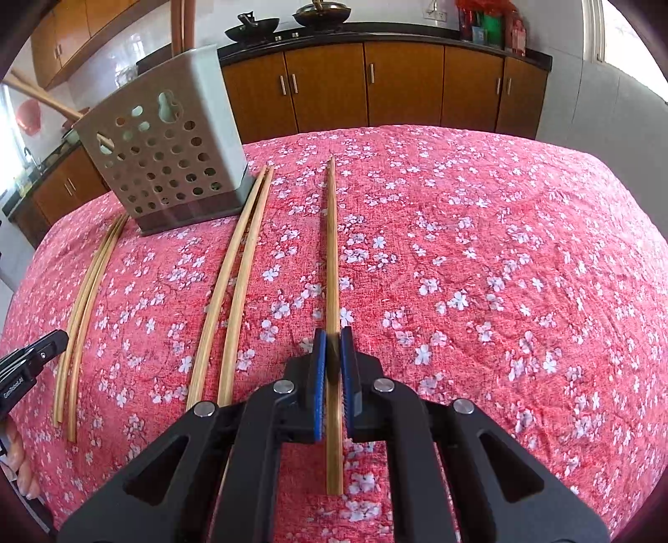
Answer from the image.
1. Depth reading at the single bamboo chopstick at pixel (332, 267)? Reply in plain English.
The estimated depth of the single bamboo chopstick at pixel (332, 267) from the camera is 15.4 cm.
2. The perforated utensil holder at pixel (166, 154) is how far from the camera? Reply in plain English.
Looking through the camera, the perforated utensil holder at pixel (166, 154) is about 15.1 cm away.
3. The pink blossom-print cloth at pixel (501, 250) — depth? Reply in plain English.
Looking through the camera, the pink blossom-print cloth at pixel (501, 250) is about 15.3 cm away.
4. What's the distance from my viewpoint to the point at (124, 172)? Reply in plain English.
From the look of it, the point at (124, 172) is 15.2 cm from the camera.
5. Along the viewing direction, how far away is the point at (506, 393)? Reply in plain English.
Seen from the camera, the point at (506, 393) lies at a depth of 9.7 cm.
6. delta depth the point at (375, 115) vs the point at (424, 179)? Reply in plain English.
From the camera, the point at (375, 115) is more distant than the point at (424, 179) by 95.4 cm.
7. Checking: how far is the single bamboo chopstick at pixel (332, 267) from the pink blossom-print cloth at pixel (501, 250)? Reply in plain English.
The single bamboo chopstick at pixel (332, 267) and the pink blossom-print cloth at pixel (501, 250) sit about 11.8 cm from each other.
